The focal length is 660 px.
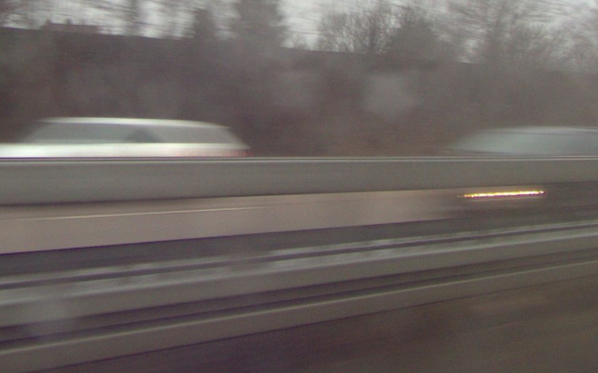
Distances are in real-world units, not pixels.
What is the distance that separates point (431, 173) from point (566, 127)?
39.1 meters

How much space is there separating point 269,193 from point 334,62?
98.4 feet

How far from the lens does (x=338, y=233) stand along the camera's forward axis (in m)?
4.77

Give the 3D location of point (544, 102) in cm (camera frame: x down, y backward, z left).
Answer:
(-469, -4010, -1371)

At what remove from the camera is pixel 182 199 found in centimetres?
318

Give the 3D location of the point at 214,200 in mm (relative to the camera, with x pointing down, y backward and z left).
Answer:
(70, -3336, 433)

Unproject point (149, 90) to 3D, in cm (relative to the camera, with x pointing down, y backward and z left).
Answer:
(-367, -2566, 599)

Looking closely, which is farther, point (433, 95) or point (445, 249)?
point (433, 95)

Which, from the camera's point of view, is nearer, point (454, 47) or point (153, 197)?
point (153, 197)

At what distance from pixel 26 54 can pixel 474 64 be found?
2798 cm

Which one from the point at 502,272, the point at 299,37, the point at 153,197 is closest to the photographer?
the point at 153,197

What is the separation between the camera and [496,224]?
17.8ft

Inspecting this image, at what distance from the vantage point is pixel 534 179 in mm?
5271

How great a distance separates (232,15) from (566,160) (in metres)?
24.9

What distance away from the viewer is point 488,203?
495 centimetres

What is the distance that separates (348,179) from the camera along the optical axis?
12.8 ft

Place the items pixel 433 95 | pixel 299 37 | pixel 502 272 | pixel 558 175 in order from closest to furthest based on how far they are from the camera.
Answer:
pixel 502 272, pixel 558 175, pixel 433 95, pixel 299 37

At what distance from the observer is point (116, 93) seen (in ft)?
85.9

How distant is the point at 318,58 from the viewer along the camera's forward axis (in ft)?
113

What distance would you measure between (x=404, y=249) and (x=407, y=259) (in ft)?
0.44

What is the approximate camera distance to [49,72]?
21.6m

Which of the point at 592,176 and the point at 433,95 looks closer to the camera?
the point at 592,176

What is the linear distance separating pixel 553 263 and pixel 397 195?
1.43m
